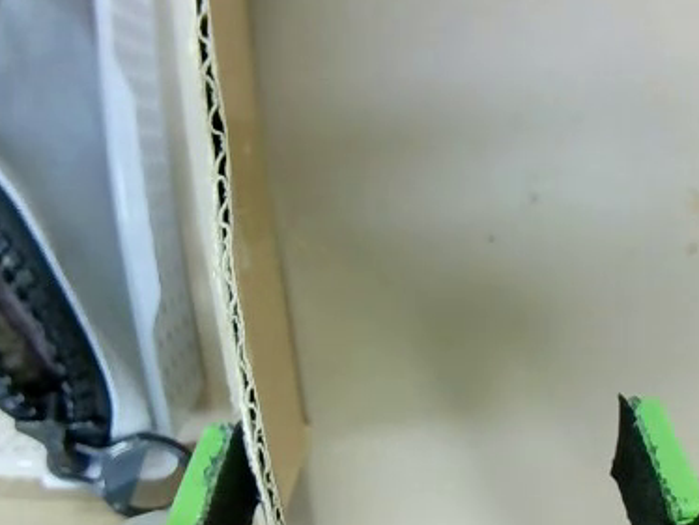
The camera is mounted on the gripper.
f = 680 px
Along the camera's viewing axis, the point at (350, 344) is 12.3 inches out.
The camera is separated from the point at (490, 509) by 12.7 inches.
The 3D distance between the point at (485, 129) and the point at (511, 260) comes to 2.3 inches.
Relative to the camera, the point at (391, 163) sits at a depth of 11.7 inches.
